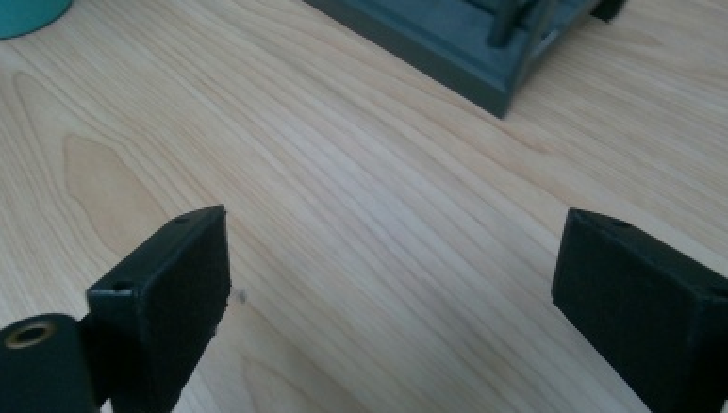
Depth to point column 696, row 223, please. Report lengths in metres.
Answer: 0.143 m
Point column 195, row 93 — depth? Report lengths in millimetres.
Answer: 182 mm
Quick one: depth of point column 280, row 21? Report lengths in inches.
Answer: 8.3 in
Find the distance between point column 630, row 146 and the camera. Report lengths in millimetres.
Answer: 161 mm
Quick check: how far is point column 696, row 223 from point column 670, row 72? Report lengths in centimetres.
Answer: 7.9 cm
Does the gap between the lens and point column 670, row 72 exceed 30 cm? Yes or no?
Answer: no
